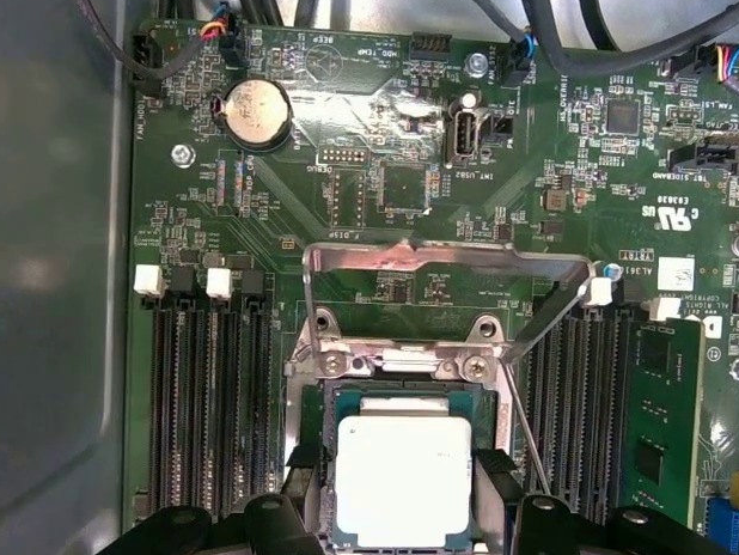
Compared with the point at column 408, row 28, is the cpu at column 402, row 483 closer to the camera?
Yes.

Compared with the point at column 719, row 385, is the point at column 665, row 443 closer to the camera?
Yes.

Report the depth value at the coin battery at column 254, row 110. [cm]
15.0 cm.

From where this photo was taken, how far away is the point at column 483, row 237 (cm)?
16.1 cm.

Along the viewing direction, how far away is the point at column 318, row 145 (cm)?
15.7 cm.

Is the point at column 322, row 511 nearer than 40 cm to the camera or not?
Yes.

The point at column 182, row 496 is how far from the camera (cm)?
15.4 cm.

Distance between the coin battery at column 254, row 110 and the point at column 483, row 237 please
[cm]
8.6 cm.

